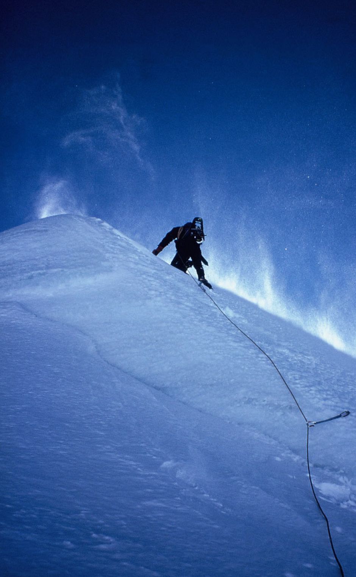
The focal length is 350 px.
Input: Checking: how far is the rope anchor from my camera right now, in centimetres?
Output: 389
